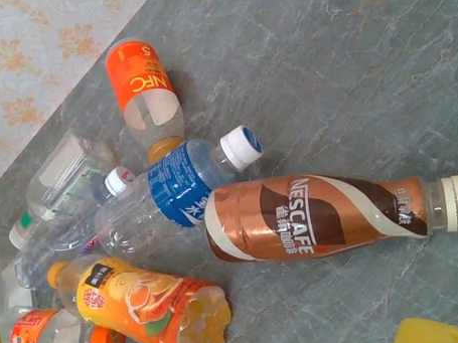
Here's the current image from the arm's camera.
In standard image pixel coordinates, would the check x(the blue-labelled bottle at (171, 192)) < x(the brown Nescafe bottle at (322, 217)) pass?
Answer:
yes
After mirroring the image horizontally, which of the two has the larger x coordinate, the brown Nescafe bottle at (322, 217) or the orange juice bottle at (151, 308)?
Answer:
the orange juice bottle
